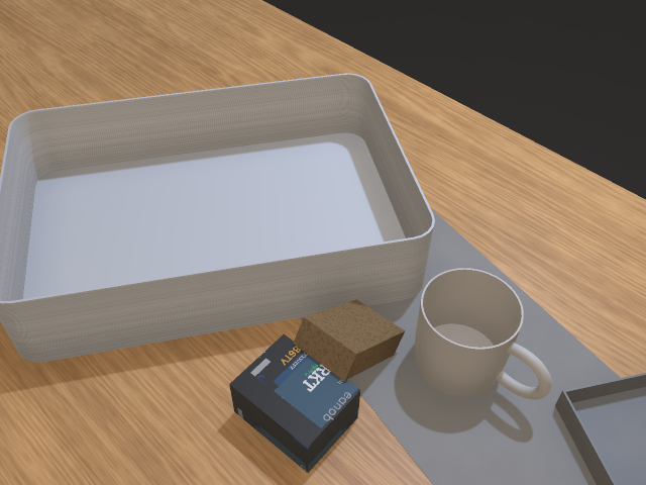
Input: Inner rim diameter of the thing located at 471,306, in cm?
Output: 8.0
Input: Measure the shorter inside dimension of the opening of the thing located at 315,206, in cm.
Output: 26.2
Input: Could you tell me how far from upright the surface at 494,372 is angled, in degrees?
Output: 1
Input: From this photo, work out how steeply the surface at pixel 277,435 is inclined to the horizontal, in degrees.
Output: 90
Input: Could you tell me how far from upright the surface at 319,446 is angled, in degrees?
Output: 0
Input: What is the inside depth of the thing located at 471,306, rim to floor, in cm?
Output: 7.4
